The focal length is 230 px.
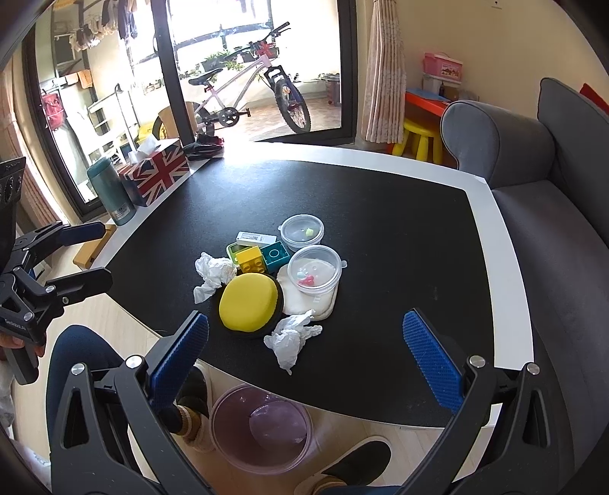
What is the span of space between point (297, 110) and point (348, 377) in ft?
6.150

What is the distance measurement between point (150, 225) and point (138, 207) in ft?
0.390

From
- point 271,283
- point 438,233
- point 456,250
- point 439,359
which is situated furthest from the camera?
point 438,233

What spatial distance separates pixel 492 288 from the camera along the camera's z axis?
0.251m

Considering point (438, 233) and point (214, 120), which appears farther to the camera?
point (214, 120)

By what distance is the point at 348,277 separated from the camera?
0.291 metres

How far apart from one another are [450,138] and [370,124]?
2.693 feet

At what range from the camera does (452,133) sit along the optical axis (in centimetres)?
50.9

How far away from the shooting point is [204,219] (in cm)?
39.6

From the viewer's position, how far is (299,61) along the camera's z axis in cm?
130.3

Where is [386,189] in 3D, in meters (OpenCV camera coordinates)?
(0.157, -0.109, 0.415)

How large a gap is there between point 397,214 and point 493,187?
37.0 centimetres

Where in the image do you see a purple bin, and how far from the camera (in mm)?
[263, 430], 475 mm

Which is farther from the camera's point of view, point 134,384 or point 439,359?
point 439,359

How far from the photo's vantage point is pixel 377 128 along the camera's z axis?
1222 mm

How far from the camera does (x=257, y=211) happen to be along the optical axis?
1.302 feet

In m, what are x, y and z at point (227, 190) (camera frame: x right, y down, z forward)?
(-0.158, -0.115, 0.453)

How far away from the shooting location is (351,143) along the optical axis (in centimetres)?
154.4
